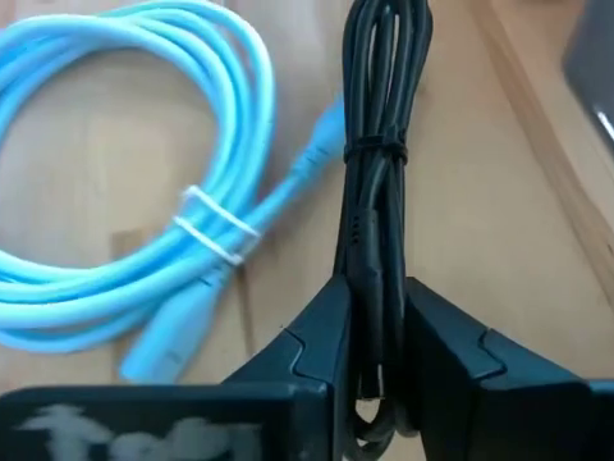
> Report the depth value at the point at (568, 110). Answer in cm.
about 16.0 cm
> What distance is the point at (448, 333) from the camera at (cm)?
about 7.4 cm
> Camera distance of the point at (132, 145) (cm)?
about 17.2 cm
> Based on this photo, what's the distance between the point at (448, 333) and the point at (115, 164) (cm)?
about 14.5 cm
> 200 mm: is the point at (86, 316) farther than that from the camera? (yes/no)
no
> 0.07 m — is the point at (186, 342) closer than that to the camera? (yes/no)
no
